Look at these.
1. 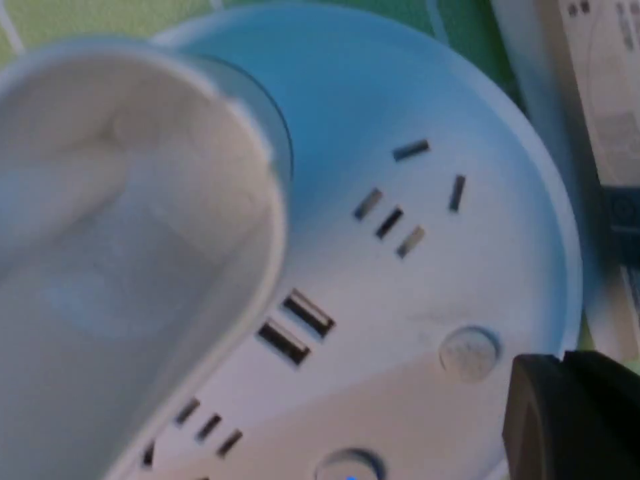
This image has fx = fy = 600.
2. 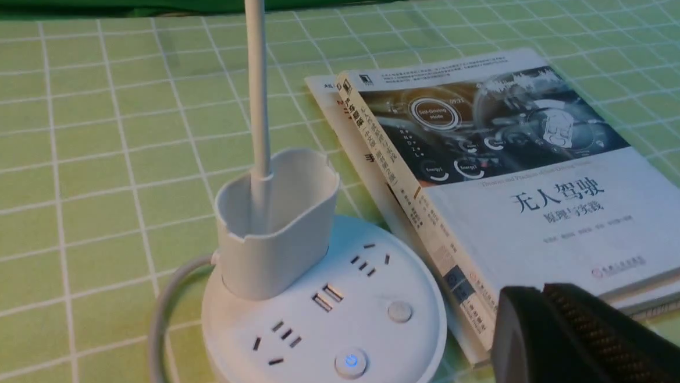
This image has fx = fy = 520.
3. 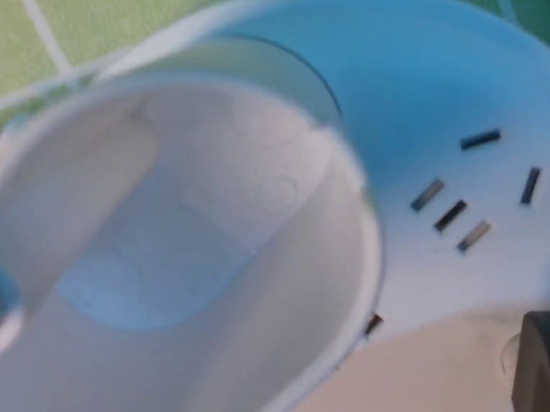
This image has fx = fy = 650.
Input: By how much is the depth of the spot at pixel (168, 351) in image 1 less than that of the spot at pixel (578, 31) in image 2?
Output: 0.504 meters.
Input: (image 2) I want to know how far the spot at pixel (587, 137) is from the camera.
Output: ~0.410 meters.
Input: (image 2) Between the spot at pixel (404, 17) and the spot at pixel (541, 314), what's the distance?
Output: ~0.546 meters.
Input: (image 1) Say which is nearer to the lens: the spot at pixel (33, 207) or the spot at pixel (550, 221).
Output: The spot at pixel (33, 207).
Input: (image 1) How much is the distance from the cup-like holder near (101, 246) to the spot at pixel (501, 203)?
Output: ~0.084 meters.
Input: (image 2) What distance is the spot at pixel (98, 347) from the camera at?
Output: ~0.290 meters.
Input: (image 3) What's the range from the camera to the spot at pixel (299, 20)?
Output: ~0.111 meters.
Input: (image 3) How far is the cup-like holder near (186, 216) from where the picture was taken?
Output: ~0.121 meters.
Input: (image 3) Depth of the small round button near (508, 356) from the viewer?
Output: ~0.125 meters.
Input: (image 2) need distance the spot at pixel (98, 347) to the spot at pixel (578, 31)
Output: ~0.601 meters.
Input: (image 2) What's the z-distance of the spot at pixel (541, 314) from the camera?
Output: ~0.101 meters.
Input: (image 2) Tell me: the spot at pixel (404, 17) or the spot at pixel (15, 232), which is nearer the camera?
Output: The spot at pixel (15, 232).
